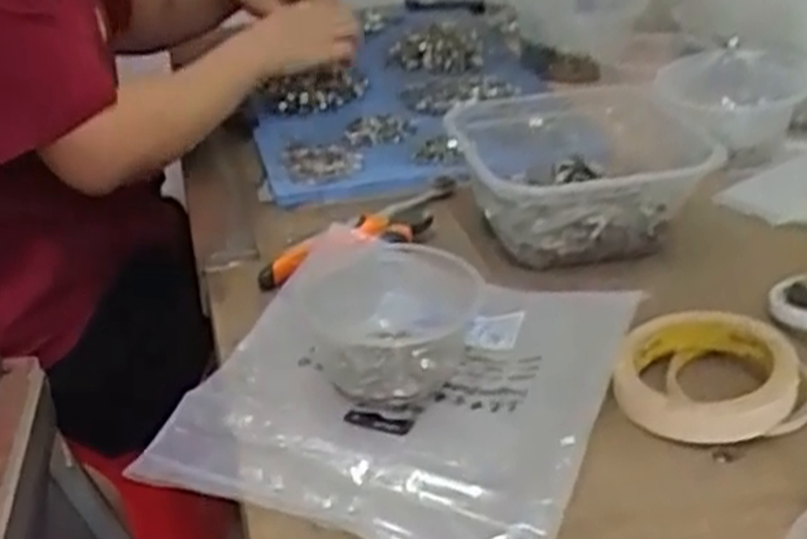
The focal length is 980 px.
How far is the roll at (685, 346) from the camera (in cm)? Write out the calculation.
Edge pixels: (613, 377), (801, 377)
True size ~ 11.1 cm
Size in pixels = 801 - 613 = 188 px
Depth = focal length * true size / size in pixels = 980 * 11.1 / 188 = 57.9 cm
